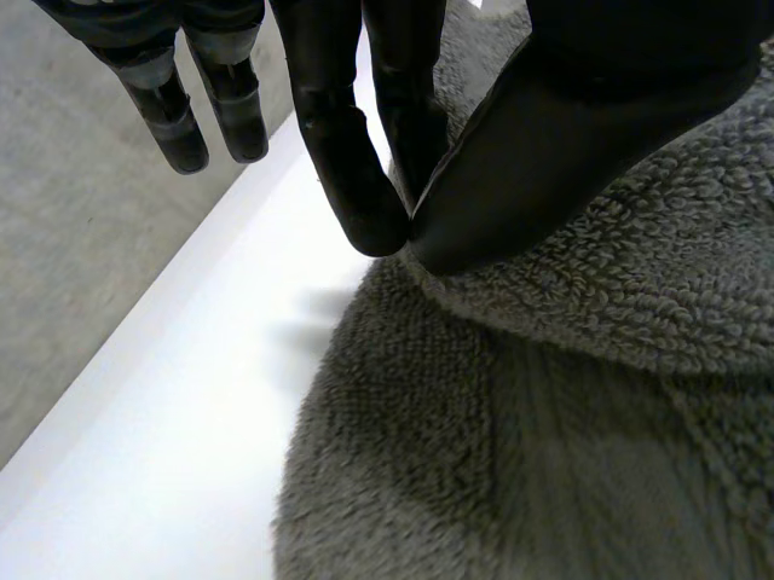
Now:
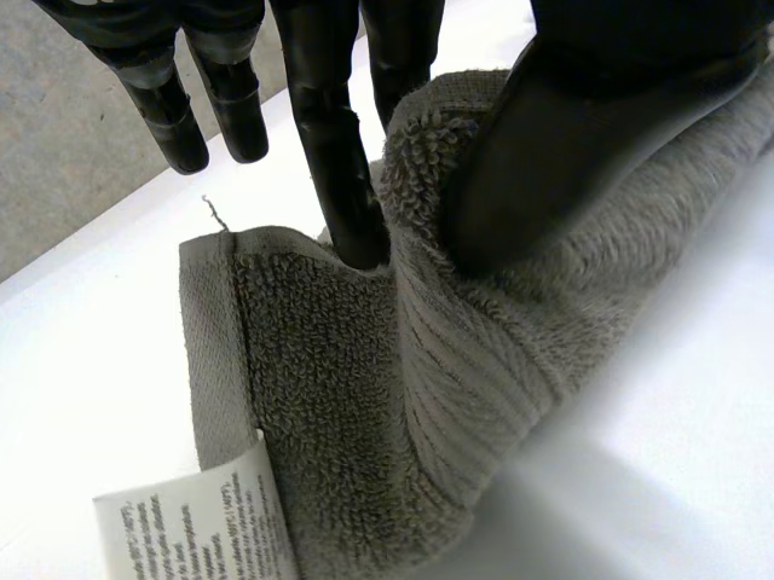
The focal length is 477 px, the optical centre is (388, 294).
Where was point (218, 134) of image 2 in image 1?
[153, 283]
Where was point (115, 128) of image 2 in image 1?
[4, 326]
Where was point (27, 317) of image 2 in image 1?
out of view
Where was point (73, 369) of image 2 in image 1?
out of view
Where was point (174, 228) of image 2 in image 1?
[117, 474]
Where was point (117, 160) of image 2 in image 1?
[21, 366]
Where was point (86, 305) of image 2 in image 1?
out of view
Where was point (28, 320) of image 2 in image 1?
out of view
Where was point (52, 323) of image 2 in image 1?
out of view
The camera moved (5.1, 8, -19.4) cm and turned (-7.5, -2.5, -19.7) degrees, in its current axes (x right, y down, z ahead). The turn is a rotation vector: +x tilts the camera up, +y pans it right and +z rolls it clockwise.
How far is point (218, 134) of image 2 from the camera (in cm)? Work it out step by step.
Same point in image 1: (153, 283)
Lens distortion: small
With the camera's turn undone = (153, 283) rotated by (7.5, 2.5, 19.7) degrees = (201, 146)
Shift in x = 201 - 218 = -17 px
Pixels from centre = 201 - 388 = -187 px
Depth = (focal length * move right - pixels from centre * move ahead) / shift = (477 * 5.1 - (-187) * (-19.4)) / (-17) = (2432.7 - 3627.8) / (-17) = -1195.1 / (-17) = 70.3 cm
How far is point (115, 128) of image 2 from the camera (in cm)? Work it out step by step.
Same point in image 1: (4, 326)
Lens distortion: small
With the camera's turn undone = (4, 326) rotated by (7.5, 2.5, 19.7) degrees = (52, 139)
Shift in x = 52 - 115 = -63 px
Pixels from centre = 52 - 388 = -336 px
Depth = (focal length * move right - pixels from centre * move ahead) / shift = (477 * 5.1 - (-336) * (-19.4)) / (-63) = (2432.7 - 6518.4) / (-63) = -4085.7 / (-63) = 64.9 cm
